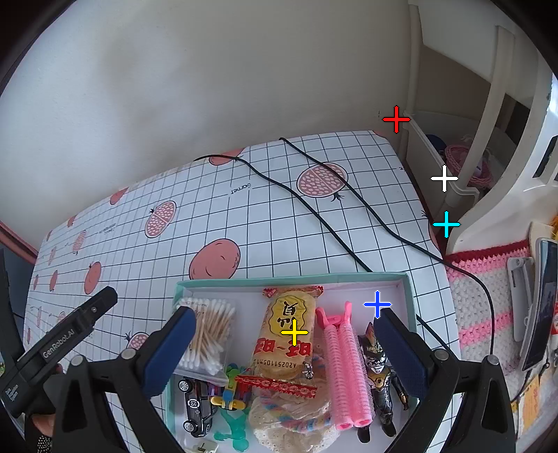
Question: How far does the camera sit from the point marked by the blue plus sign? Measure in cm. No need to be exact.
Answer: about 18 cm

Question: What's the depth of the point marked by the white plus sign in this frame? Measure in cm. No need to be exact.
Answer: about 24 cm

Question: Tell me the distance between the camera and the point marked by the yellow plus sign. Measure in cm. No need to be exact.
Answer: about 15 cm

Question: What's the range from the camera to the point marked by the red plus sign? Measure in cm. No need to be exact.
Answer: about 34 cm

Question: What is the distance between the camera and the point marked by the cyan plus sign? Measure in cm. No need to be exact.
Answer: about 27 cm

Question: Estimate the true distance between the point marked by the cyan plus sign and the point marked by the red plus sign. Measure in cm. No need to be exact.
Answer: about 24 cm

